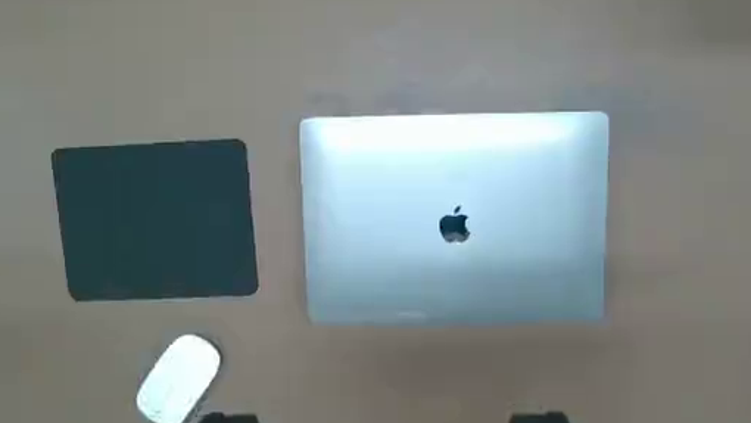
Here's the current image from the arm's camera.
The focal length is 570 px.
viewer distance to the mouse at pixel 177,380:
603 millimeters
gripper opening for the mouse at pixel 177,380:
63 millimeters
